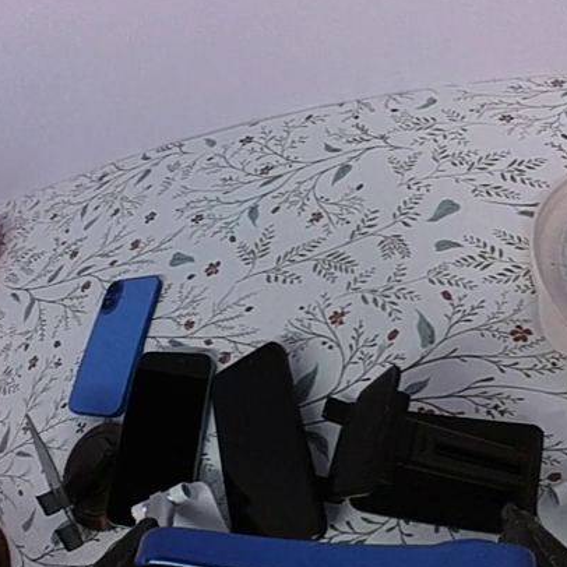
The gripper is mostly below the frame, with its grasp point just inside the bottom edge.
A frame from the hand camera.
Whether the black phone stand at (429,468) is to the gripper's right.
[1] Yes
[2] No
[1]
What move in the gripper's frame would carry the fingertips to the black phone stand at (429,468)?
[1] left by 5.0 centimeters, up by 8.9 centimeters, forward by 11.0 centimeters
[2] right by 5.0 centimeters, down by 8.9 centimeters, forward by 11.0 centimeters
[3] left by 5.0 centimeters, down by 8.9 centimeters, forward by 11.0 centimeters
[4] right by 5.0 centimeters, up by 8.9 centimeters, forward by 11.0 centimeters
[2]
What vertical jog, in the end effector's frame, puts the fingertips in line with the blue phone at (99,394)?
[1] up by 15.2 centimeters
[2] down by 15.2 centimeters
[2]
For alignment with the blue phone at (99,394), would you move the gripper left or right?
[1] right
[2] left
[2]
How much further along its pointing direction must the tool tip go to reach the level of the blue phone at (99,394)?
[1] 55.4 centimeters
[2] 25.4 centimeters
[2]
